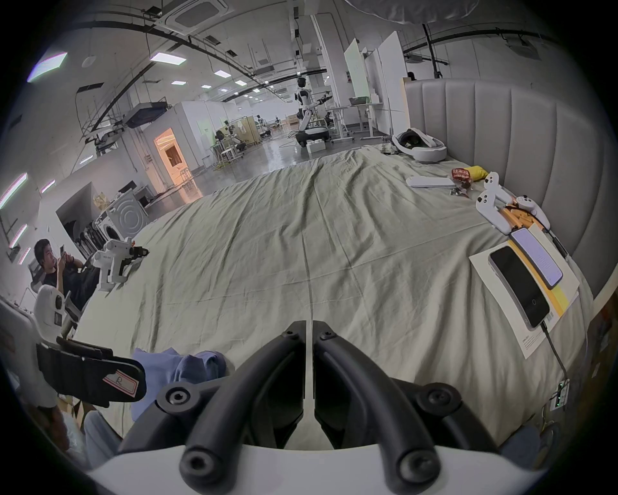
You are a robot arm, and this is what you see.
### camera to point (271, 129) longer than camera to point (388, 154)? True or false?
True.

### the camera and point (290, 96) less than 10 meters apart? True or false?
True.

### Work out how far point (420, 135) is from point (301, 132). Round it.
3.5 meters.

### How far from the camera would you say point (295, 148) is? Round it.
3.8 meters.

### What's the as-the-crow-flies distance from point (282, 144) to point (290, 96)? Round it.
2.5 meters.

